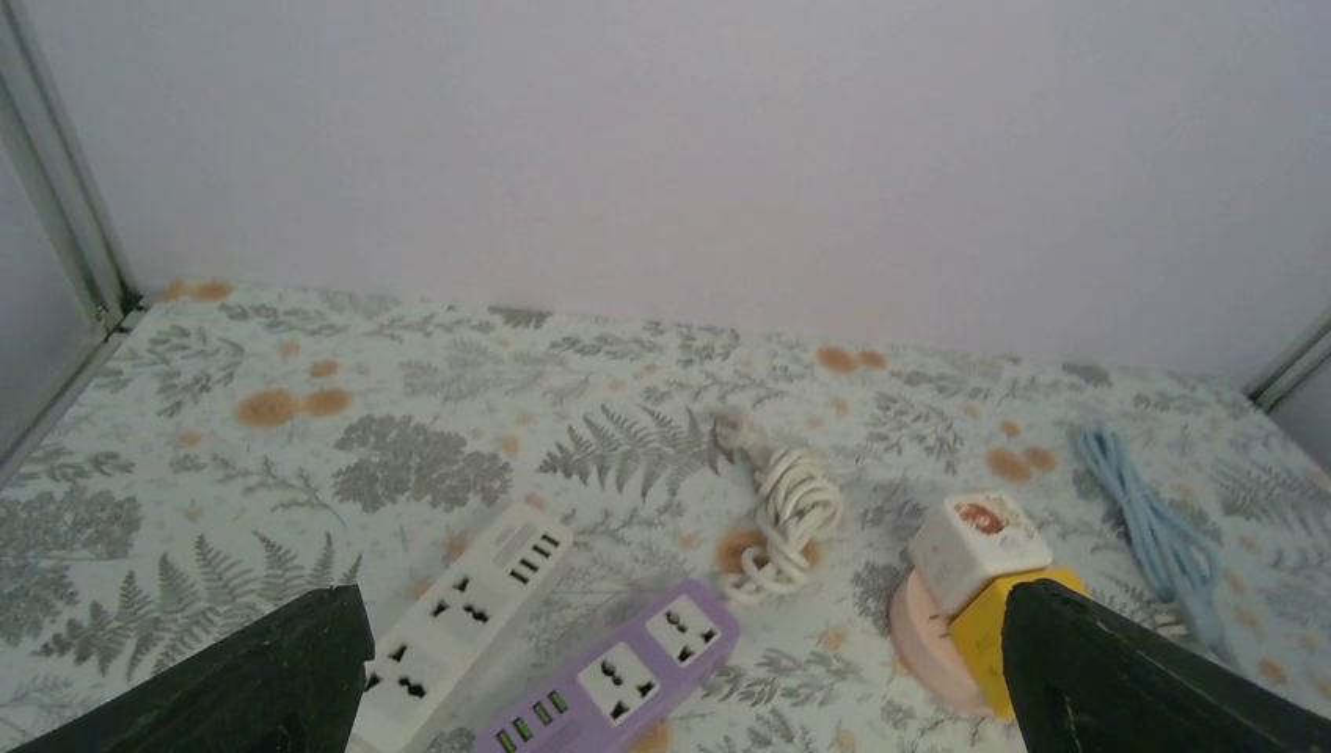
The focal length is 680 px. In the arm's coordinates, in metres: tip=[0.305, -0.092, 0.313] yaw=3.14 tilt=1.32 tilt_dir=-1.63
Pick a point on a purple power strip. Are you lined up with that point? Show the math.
Purple power strip: at (594, 709)
Going straight down, the gripper lands: below the picture
Error right in the picture ~ 0.013 m
Error up in the picture ~ 0.108 m
Picture right, in the arm's axes = (cos(yaw), sin(yaw)) = (cos(3.14), sin(3.14)) = (-1.000, 0.002)
Picture up, in the arm's axes = (-sin(yaw), cos(yaw)) = (-0.002, -1.000)
Move = error right * picture right + error up * picture up = 0.013 * (-1.000, 0.002) + 0.108 * (-0.002, -1.000) = (-0.013, -0.108) m
Target = tip + move = (0.305, -0.092) + (-0.013, -0.108) = (0.292, -0.200) m
Distance to move = sqrt((-0.013)**2 + (-0.108)**2) = 0.109 m
Lined up (within 0.02 m)? 0.109 >= 0.02, so no
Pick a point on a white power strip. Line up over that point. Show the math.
White power strip: at (482, 596)
Going straight down, the gripper lands: below the picture
Error right in the picture ~ -0.056 m
Error up in the picture ~ 0.164 m
Picture right, in the arm's axes = (cos(yaw), sin(yaw)) = (cos(3.14), sin(3.14)) = (-1.000, 0.002)
Picture up, in the arm's axes = (-sin(yaw), cos(yaw)) = (-0.002, -1.000)
Move = error right * picture right + error up * picture up = -0.056 * (-1.000, 0.002) + 0.164 * (-0.002, -1.000) = (0.056, -0.164) m
Target = tip + move = (0.305, -0.092) + (0.056, -0.164) = (0.361, -0.256) m
Distance to move = sqrt(0.056**2 + (-0.164)**2) = 0.173 m
Lined up before the move (within 0.02 m)? 0.173 >= 0.02, so no
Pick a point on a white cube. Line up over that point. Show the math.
White cube: at (977, 542)
Going straight down, the gripper lands: below the picture
Error right in the picture ~ 0.230 m
Error up in the picture ~ 0.200 m
Picture right, in the arm's axes = (cos(yaw), sin(yaw)) = (cos(3.14), sin(3.14)) = (-1.000, 0.002)
Picture up, in the arm's axes = (-sin(yaw), cos(yaw)) = (-0.002, -1.000)
Move = error right * picture right + error up * picture up = 0.230 * (-1.000, 0.002) + 0.200 * (-0.002, -1.000) = (-0.230, -0.200) m
Target = tip + move = (0.305, -0.092) + (-0.230, -0.200) = (0.075, -0.292) m
Distance to move = sqrt((-0.230)**2 + (-0.200)**2) = 0.305 m
Lined up before the move (within 0.02 m)? 0.305 >= 0.02, so no
